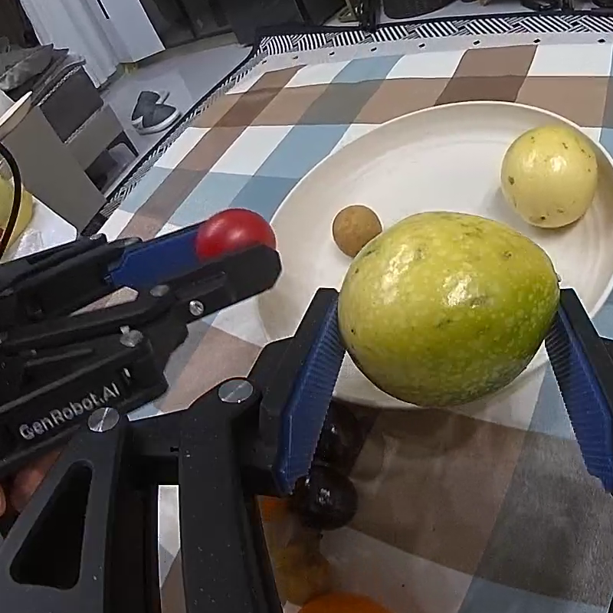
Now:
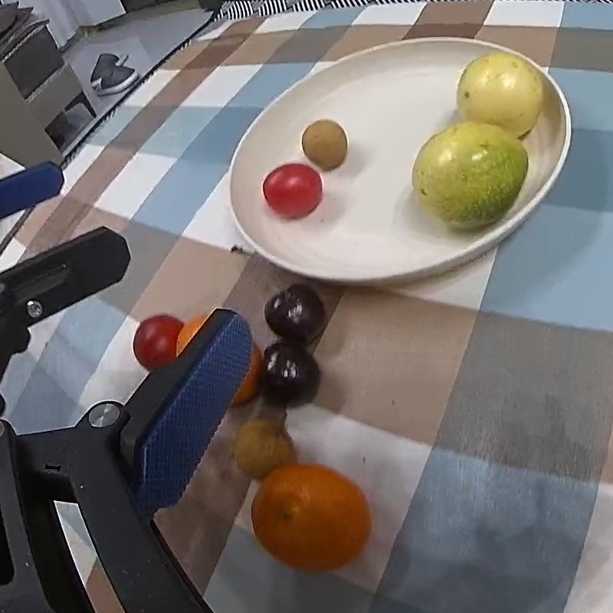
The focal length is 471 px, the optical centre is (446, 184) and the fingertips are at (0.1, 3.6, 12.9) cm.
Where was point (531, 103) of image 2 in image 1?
[583, 188]
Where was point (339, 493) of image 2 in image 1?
out of view
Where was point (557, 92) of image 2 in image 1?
[611, 165]
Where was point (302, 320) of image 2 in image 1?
[336, 441]
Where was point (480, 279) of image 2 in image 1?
[530, 396]
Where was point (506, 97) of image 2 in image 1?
[555, 183]
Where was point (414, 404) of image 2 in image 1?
[456, 531]
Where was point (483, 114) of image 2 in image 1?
[530, 202]
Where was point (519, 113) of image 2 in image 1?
[571, 200]
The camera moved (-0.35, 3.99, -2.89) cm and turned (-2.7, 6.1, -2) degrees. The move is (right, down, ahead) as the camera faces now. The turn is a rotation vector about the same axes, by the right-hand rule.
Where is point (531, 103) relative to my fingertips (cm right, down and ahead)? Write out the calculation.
Same point in image 1: (583, 188)
Lens distortion: small
With the camera's turn undone = (583, 188) rotated by (2.7, -6.1, 2) degrees = (530, 170)
Shift in y = 170 - 103 = 67 px
Pixels from centre = 170 - 184 = -14 px
Depth = (focal length × move down - pixels from centre × move ahead) / shift = (471 × 3.99 - (-14) × (-2.89)) / 67 = (1879.29 - 40.46) / 67 = 1838.83 / 67 = 27.4 cm
Right of the camera ≈ 5.1 cm
Down from the camera ≈ -4.8 cm
From the fingertips = (right, down, depth) - fingertips = (5.1, -4.8, 27.4) - (0.1, 3.6, 12.9) = (5.0, -8.4, 14.5) cm
Between the fingers? no
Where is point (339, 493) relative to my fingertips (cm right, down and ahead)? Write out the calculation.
Same point in image 1: out of view, so can't triangulate
Depth ≈ 14.2 cm
Right of the camera ≈ -3.9 cm
Down from the camera ≈ 11.3 cm
From the fingertips = (right, down, depth) - fingertips = (-3.9, 11.3, 14.2) - (0.1, 3.6, 12.9) = (-4.0, 7.7, 1.3) cm
Between the fingers? no
